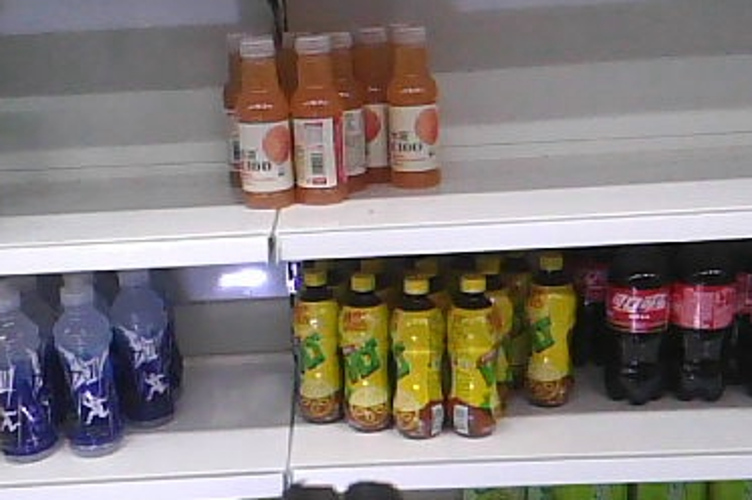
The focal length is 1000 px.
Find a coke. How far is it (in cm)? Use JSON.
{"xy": [642, 269], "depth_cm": 125.9}
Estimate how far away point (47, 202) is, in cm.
129.3
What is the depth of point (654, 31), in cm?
135.0
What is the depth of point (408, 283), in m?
1.200
